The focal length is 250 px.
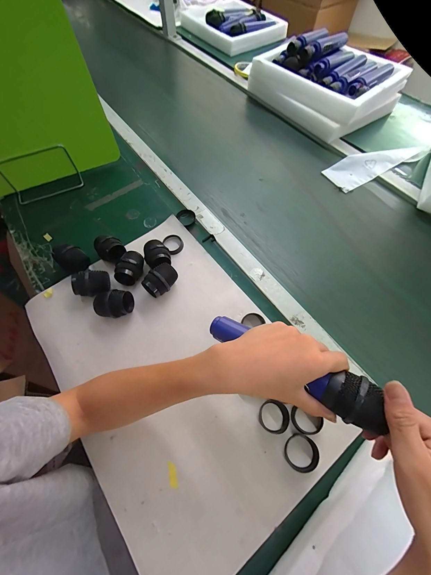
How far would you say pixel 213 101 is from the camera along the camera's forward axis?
0.849 m

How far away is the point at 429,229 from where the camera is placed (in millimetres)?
549

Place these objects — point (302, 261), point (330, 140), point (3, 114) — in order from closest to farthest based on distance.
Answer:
1. point (3, 114)
2. point (302, 261)
3. point (330, 140)

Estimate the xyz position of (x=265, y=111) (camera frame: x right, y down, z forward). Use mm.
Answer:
(168, -591, 826)

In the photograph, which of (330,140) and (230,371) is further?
(330,140)

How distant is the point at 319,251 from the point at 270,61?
585 millimetres

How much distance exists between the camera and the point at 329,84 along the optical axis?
684mm

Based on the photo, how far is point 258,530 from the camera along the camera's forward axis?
30.7 centimetres

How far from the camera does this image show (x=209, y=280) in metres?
0.472

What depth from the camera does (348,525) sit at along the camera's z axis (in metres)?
0.282

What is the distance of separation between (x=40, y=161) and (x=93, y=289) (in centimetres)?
36.7

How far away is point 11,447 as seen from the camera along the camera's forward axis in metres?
0.234

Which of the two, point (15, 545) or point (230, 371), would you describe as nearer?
point (230, 371)

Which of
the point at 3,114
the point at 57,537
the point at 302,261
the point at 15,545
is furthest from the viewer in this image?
the point at 302,261

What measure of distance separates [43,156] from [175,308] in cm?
47.4

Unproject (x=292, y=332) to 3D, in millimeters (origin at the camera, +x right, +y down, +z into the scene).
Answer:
(80, 47, 254)

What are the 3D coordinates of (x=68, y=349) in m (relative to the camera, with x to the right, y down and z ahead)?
(-0.253, 0.107, 0.423)

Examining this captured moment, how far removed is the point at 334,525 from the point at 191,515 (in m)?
0.173

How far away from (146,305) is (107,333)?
8.2 cm

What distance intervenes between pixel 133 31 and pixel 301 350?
137.7 cm

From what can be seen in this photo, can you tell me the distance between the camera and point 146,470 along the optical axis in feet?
1.117

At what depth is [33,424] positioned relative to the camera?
0.258 meters

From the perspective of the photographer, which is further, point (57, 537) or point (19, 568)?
point (57, 537)
